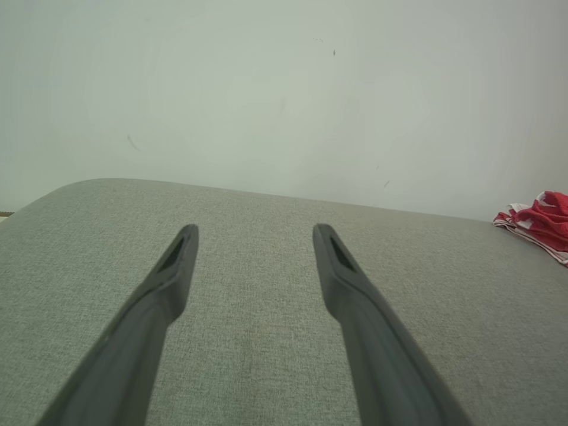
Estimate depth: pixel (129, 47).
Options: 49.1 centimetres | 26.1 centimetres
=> 49.1 centimetres
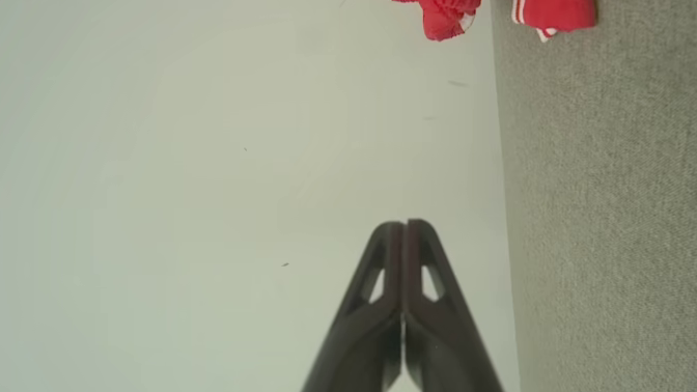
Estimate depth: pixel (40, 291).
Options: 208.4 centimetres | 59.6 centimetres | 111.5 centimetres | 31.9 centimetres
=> 59.6 centimetres
